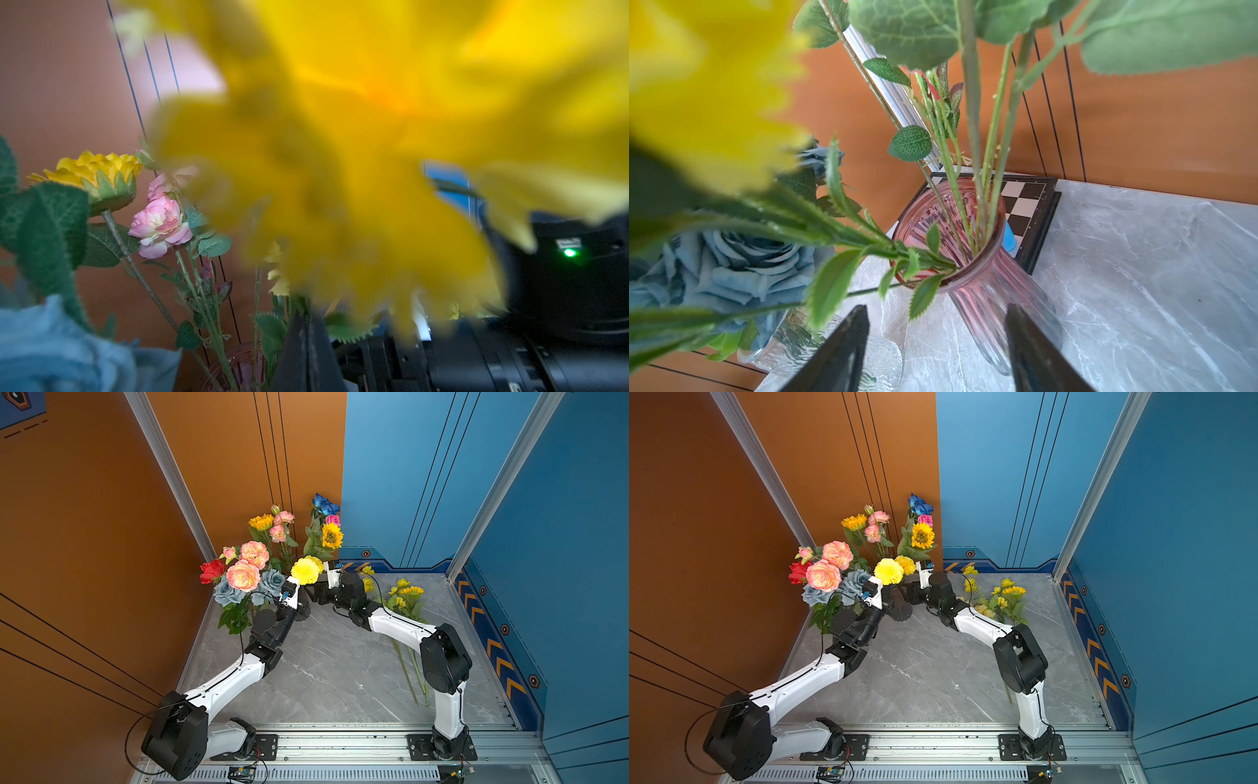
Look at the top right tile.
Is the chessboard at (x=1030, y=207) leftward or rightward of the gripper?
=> Right.
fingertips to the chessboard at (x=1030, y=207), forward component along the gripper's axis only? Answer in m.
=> About 0.251 m.
